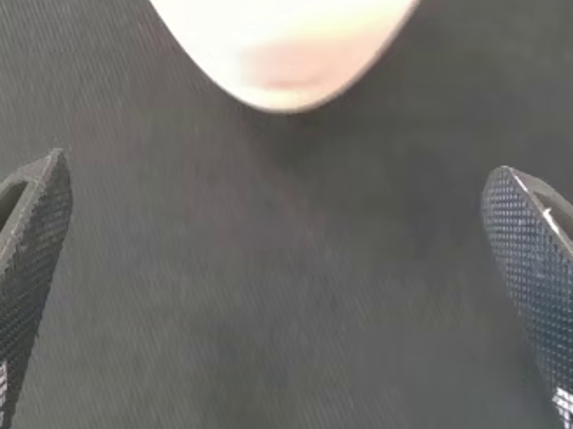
(1) Distance between the point at 390,96 and the point at 465,358 please
Use cm.
Solution: 9.0 centimetres
(2) how far away is the point at 65,400 from the camera in this shot
Use cm.
Solution: 18.2 centimetres
(3) distance from camera to the point at 465,358? Use cm.
Solution: 18.5 centimetres
(4) depth from camera for the point at 390,96
Use cm.
Solution: 20.0 centimetres
